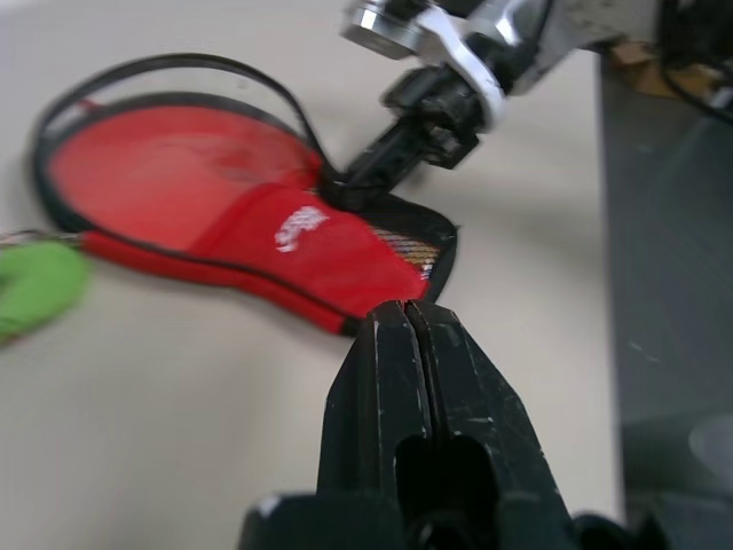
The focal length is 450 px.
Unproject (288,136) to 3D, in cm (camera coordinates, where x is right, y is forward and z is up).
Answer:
(-5.2, 30.3, 9.5)

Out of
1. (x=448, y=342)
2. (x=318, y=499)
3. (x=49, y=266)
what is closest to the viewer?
(x=318, y=499)

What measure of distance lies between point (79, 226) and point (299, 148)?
13.7 centimetres

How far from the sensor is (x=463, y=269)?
0.26 meters

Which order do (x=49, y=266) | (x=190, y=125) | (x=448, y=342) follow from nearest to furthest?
(x=448, y=342) → (x=49, y=266) → (x=190, y=125)

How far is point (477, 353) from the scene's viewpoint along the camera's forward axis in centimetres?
7.5

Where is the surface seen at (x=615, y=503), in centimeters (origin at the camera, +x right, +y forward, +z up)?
(10.1, 18.0, -9.1)

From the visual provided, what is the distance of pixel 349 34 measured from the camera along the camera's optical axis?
0.828 feet

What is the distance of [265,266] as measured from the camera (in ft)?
0.73

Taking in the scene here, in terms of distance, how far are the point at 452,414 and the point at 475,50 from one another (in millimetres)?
239

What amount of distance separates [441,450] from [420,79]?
232mm

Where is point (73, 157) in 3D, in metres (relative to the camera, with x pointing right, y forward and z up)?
(-0.164, 0.252, 0.068)

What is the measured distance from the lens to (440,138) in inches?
10.22

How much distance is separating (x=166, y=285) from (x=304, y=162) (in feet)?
0.39

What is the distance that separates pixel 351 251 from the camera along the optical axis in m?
0.23

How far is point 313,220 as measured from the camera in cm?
24.4

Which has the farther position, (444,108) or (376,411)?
(444,108)

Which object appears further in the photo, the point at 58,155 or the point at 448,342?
the point at 58,155

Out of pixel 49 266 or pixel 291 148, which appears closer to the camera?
pixel 49 266

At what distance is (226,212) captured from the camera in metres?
0.24

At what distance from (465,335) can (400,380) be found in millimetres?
18

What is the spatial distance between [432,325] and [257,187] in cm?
20.7

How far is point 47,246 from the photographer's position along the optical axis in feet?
0.69
